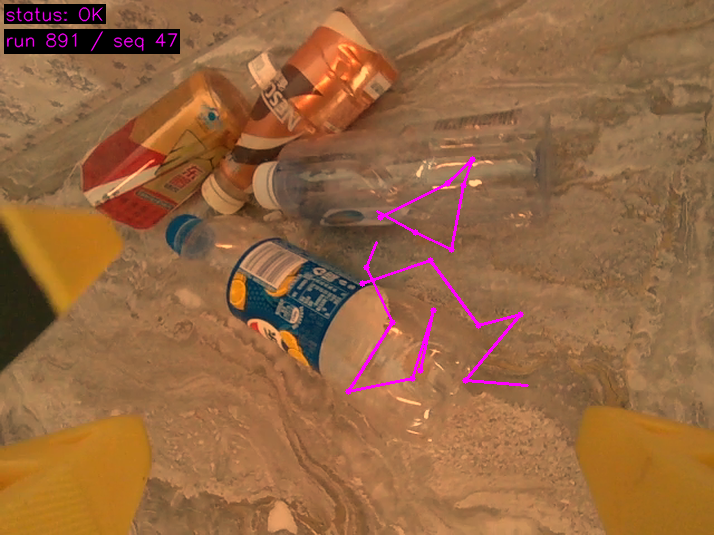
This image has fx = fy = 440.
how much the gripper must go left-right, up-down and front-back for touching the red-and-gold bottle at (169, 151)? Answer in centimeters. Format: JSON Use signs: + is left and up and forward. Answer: {"left_cm": 14.0, "up_cm": 1.4, "forward_cm": 25.7}
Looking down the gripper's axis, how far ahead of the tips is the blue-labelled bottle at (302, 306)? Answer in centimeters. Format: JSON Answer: {"estimate_cm": 12.3}
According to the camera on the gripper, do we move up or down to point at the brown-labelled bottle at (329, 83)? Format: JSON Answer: {"estimate": "up"}
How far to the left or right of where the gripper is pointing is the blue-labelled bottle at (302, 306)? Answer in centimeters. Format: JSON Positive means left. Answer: {"left_cm": 2.9}
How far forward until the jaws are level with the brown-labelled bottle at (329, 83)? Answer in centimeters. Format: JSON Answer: {"estimate_cm": 21.7}
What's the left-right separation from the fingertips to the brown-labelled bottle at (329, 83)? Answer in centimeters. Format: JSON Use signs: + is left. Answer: {"left_cm": 1.8}
